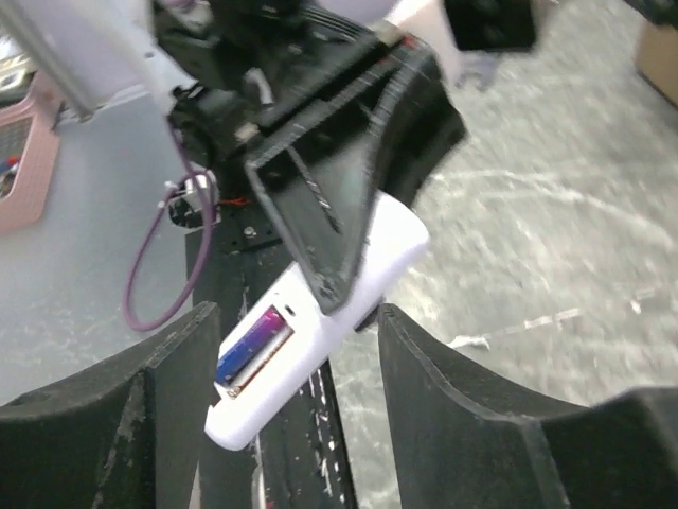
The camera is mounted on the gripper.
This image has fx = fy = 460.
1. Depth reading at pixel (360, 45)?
21.2 centimeters
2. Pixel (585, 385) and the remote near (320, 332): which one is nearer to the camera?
the remote near (320, 332)
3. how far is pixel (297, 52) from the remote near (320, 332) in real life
15.2 centimeters
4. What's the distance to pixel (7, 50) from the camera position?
78.6 centimeters
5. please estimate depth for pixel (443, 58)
23.3 centimeters
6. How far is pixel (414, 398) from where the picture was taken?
9.0 centimeters
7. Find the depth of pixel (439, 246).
44.9 centimeters
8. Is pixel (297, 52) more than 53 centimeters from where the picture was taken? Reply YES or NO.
NO
